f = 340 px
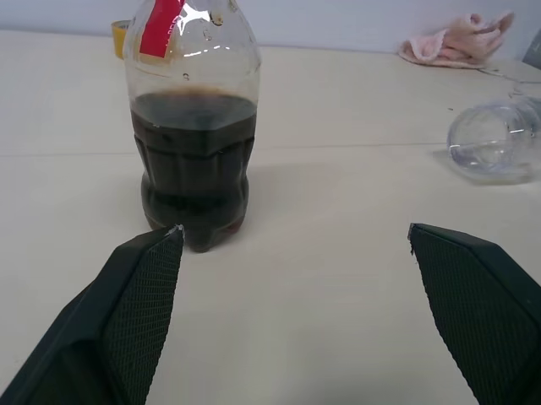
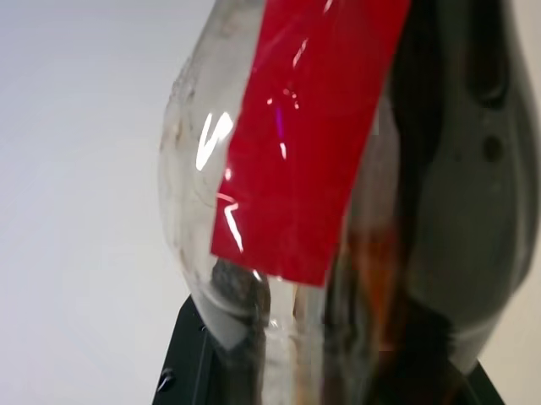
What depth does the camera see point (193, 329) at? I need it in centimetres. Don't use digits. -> seven centimetres
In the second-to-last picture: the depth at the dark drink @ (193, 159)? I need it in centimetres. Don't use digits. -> sixteen centimetres
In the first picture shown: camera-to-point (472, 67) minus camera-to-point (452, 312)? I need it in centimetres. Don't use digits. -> sixty-two centimetres
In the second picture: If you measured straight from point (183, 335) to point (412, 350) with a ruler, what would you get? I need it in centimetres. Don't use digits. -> five centimetres
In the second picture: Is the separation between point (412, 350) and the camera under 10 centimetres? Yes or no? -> yes
